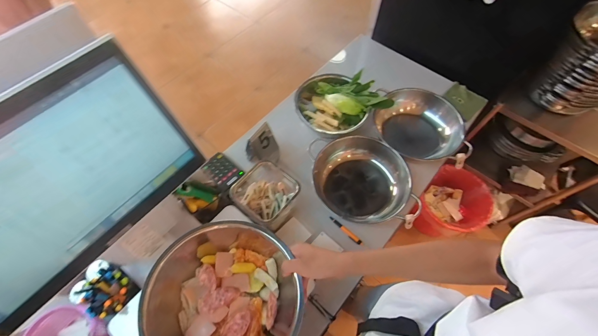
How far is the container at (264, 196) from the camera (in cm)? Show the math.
Edge pixels: (244, 174), (291, 217)
Physical size across the view ≈ 18.8 cm
Apparent size = √((291 − 244)² + (217 − 174)²) = 64 px
Focal length ≈ 280 px
Depth = focal length × physical size / apparent size = 280 × 18.8 / 64 = 82.2 cm
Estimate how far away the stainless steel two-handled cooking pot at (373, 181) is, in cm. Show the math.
Edge pixels: (312, 181), (412, 181)
Physical size across the view ≈ 31.6 cm
Apparent size = 412 − 312 = 100 px
Depth = focal length × physical size / apparent size = 280 × 31.6 / 100 = 88.5 cm
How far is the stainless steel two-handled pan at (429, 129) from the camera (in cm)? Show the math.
Edge pixels: (374, 123), (465, 123)
Physical size across the view ≈ 32.0 cm
Apparent size = 465 − 374 = 91 px
Depth = focal length × physical size / apparent size = 280 × 32.0 / 91 = 98.5 cm
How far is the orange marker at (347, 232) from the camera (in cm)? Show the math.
Edge pixels: (329, 217), (361, 244)
Physical size across the view ≈ 13.1 cm
Apparent size = √((361 − 329)² + (244 − 217)²) = 42 px
Depth = focal length × physical size / apparent size = 280 × 13.1 / 42 = 87.3 cm
